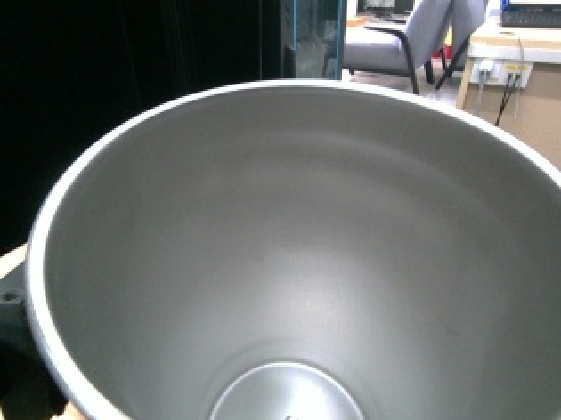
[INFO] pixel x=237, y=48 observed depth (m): 1.31
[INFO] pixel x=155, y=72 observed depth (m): 1.38
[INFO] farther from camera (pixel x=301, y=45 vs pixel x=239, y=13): pixel x=301, y=45
